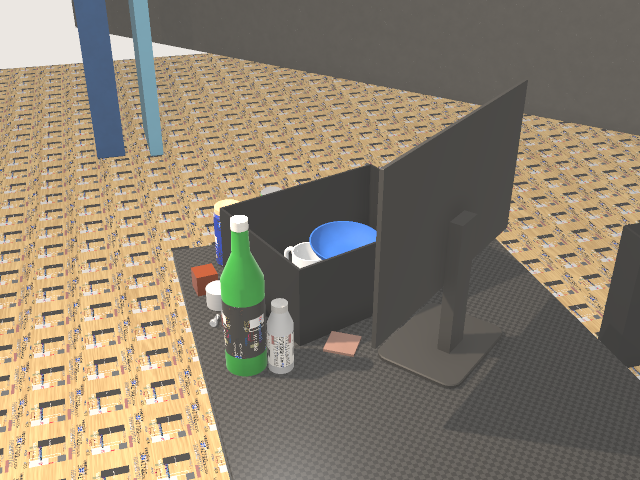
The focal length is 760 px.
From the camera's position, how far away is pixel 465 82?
491.1 cm

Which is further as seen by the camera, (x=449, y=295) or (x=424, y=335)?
(x=424, y=335)

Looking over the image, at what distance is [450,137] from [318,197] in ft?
1.856

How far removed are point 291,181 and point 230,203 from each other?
88.75 inches

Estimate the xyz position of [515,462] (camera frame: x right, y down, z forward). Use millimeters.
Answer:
(307, 349, 1195)

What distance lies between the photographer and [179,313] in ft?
9.444

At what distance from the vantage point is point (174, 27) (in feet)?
19.787

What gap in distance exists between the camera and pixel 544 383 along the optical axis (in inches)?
53.55

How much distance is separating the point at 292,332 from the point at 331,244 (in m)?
0.294

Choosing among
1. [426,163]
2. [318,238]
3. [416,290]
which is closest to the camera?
[426,163]

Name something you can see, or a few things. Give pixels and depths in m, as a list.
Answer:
- bottle (243,305): 1.299 m

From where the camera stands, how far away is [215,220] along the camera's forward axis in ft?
5.410

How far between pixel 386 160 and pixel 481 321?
270.1 cm

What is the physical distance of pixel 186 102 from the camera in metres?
4.949

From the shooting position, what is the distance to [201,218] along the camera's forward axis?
11.638ft

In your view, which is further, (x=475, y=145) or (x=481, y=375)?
(x=481, y=375)

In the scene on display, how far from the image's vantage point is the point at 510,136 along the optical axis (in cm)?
141.9

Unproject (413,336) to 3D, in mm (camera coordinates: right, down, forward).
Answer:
(180, 185, 1464)
